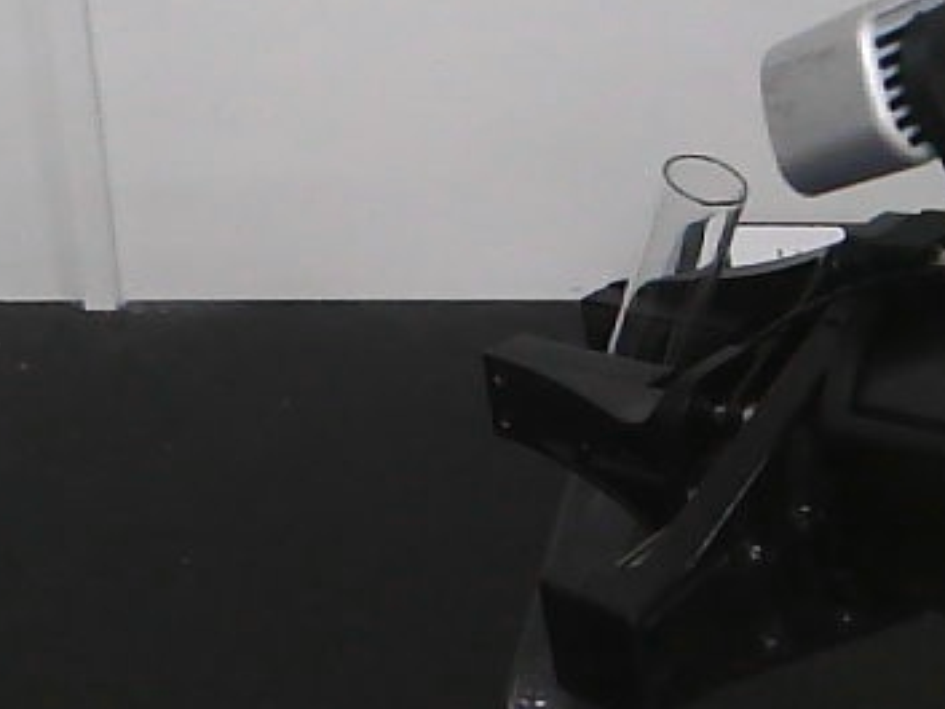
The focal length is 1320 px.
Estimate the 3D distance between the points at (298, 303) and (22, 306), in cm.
21.0
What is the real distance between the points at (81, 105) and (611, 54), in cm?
37.3
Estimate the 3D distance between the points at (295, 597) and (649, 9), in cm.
45.3
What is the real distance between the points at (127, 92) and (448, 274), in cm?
27.4
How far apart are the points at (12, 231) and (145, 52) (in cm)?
18.4
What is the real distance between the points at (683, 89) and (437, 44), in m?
0.178
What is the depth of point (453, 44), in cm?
92.5
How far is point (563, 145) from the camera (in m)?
0.957
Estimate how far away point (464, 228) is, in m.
0.985
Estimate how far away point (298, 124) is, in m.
0.948
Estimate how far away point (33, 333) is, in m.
0.969
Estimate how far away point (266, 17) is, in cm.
91.5
